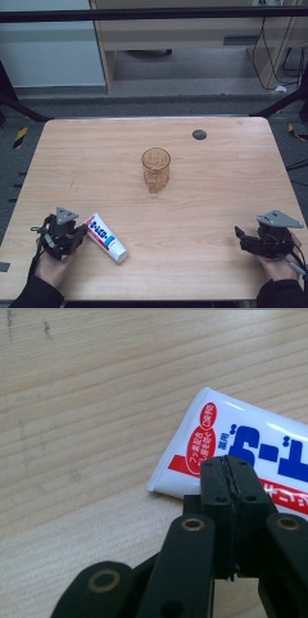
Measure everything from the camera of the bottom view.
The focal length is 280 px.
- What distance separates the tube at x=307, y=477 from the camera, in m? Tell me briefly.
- Looks like 0.109 m.
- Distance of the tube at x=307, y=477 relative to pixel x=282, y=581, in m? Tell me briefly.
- 0.064 m or so.
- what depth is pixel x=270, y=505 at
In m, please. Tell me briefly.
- Looks like 0.073 m.
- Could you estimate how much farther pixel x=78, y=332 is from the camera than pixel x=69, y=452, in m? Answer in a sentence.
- It's 0.033 m farther away.
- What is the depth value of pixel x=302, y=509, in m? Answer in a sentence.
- I'd estimate 0.091 m.
